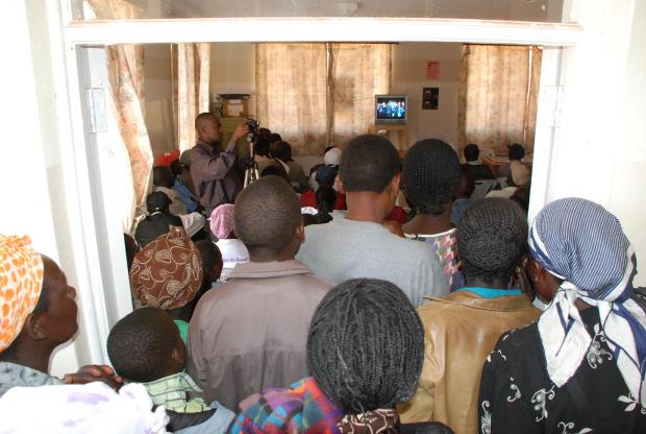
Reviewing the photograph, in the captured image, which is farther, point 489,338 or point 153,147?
point 153,147

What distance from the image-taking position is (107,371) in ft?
3.76

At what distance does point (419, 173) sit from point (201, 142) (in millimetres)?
1965

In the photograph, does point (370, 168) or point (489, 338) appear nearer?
point (489, 338)

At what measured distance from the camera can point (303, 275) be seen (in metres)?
1.25

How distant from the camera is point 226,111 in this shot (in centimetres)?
676

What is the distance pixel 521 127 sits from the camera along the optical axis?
7.41 m

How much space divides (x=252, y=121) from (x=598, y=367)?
335 cm

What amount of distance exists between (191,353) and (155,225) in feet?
3.89

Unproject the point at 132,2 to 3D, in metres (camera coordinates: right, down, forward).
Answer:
(-0.52, -0.58, 1.36)

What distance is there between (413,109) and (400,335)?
704cm

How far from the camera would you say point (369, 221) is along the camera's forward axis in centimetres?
151

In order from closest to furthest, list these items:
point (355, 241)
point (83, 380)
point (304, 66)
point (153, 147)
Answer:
point (83, 380) → point (355, 241) → point (153, 147) → point (304, 66)

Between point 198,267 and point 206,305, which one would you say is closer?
point 206,305

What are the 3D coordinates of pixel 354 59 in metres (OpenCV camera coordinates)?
(0.46, -2.25, 7.18)

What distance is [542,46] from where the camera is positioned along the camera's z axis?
1355 millimetres

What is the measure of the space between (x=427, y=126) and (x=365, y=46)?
1.52 meters

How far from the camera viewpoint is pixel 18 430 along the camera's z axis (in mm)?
740

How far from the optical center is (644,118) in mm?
1366

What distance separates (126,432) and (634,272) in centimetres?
98

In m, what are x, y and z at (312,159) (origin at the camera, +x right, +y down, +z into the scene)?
(-0.16, -0.87, 7.47)

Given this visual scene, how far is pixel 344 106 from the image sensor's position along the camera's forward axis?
24.0 feet

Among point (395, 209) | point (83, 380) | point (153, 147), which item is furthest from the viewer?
point (153, 147)
